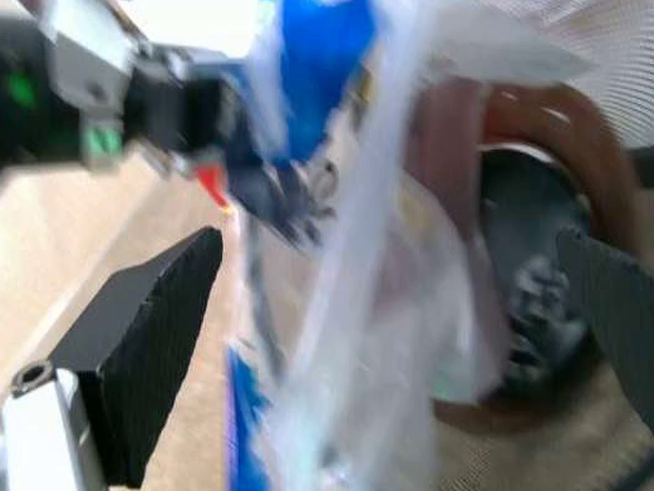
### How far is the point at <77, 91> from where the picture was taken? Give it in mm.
162 mm, roughly.

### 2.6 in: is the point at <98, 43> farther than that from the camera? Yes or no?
yes

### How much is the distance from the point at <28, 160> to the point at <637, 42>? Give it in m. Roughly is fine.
approx 0.52 m

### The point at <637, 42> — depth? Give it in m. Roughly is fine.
The point at <637, 42> sits about 0.40 m away.

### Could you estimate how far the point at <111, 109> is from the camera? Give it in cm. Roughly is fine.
The point at <111, 109> sits about 17 cm away.

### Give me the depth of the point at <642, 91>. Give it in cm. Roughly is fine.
Approximately 43 cm.

